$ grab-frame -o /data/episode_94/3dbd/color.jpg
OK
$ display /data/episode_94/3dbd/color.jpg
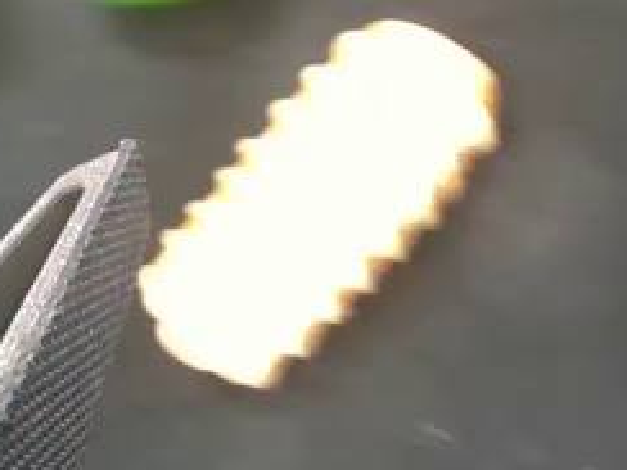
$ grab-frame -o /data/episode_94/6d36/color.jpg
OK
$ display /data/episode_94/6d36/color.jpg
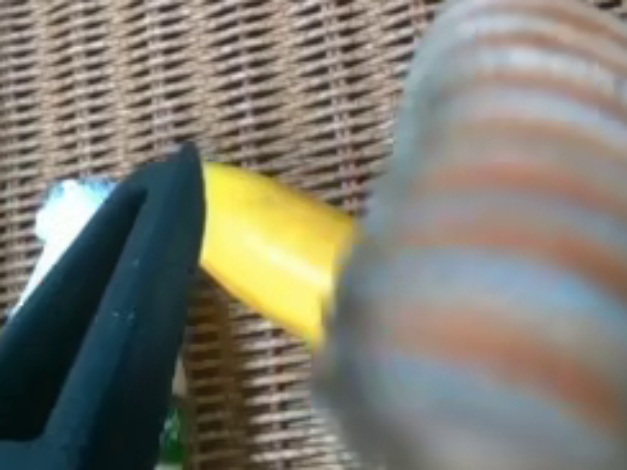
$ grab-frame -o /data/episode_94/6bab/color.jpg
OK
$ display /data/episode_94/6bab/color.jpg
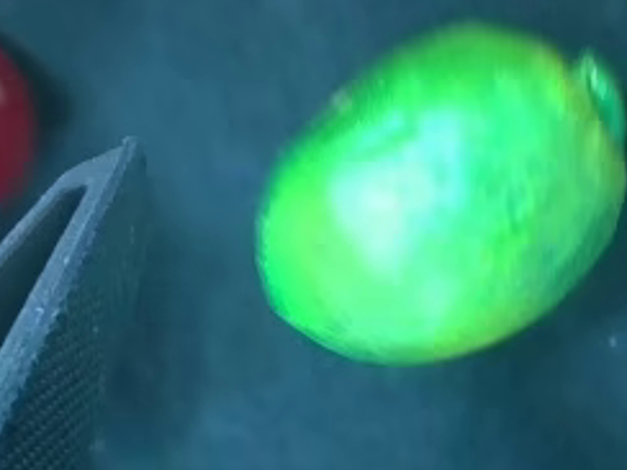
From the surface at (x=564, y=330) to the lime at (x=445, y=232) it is 75 mm.
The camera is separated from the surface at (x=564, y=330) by 205 mm.
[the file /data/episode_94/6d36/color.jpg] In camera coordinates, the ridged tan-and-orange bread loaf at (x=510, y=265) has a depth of 142 mm.
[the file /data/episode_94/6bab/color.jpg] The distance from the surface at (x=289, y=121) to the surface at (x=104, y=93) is 49 mm.
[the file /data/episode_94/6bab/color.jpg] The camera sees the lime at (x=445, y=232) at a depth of 145 mm.
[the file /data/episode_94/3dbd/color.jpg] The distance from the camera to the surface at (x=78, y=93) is 365 mm.
